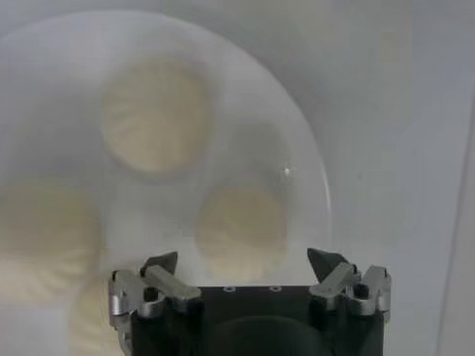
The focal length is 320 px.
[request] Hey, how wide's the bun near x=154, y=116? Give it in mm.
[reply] about 84 mm
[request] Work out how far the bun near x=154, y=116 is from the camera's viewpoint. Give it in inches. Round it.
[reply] about 10 in
